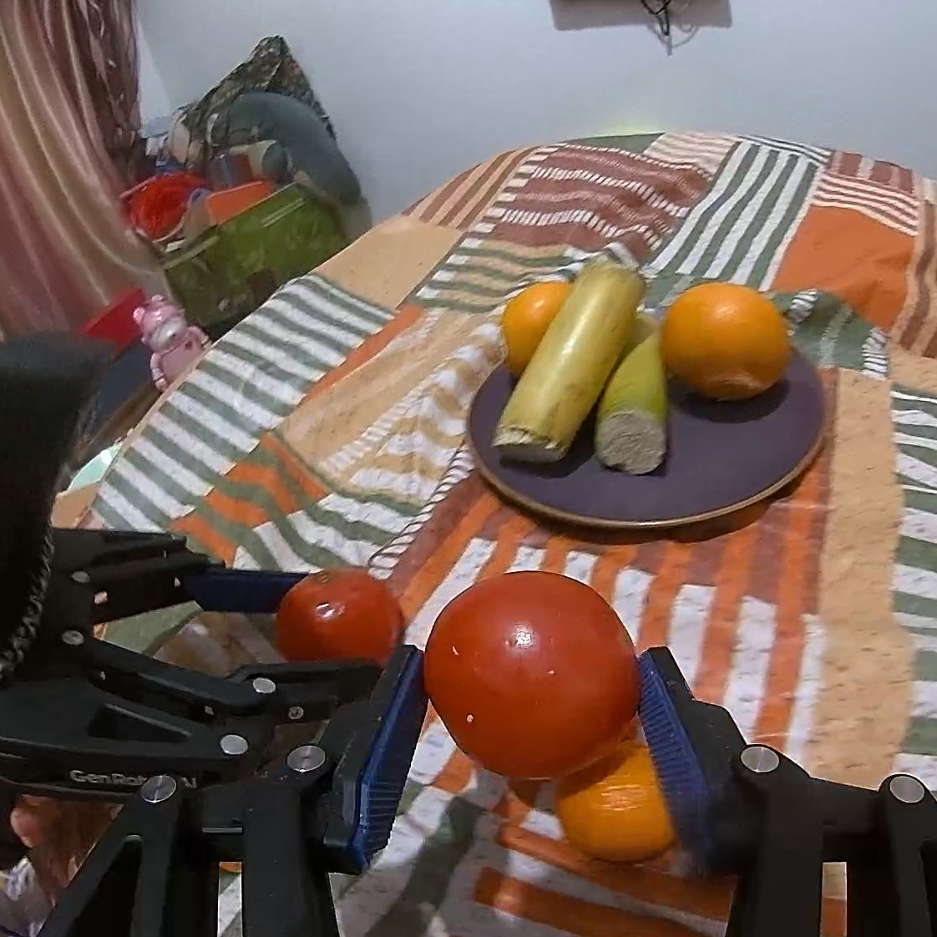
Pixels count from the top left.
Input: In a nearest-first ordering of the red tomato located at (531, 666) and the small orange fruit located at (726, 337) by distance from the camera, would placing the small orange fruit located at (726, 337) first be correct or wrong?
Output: Wrong
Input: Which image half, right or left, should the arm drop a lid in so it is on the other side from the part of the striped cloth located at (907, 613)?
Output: Left
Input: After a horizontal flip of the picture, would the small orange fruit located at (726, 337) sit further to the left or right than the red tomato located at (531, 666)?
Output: Left
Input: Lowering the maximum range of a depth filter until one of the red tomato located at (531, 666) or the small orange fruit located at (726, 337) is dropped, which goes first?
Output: The small orange fruit
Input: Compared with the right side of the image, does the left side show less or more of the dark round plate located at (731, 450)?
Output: Less
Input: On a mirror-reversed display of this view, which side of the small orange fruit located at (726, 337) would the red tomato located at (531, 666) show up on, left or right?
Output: Right
